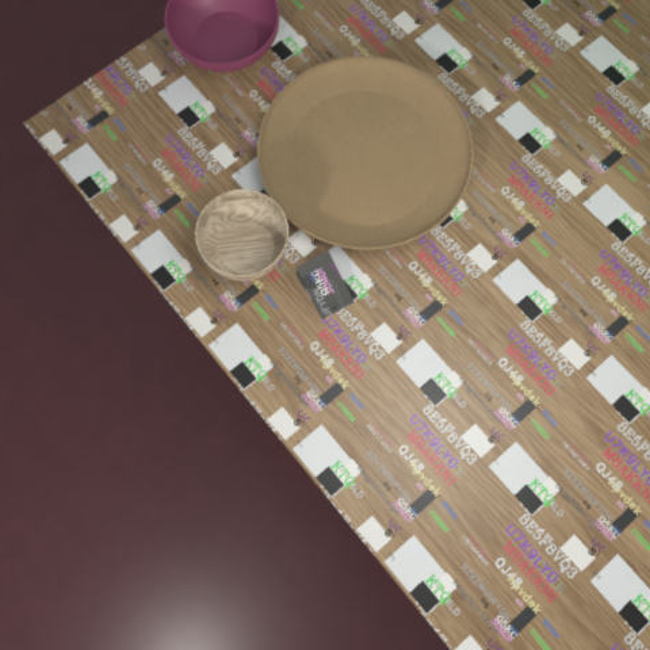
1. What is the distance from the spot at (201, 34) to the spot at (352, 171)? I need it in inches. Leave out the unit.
11
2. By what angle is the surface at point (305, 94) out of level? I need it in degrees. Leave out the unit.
21
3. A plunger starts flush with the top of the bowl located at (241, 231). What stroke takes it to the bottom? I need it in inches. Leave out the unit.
2
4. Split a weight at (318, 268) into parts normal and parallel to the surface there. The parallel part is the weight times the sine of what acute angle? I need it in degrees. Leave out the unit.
23
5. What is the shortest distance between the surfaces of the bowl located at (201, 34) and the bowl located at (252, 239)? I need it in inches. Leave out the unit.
7
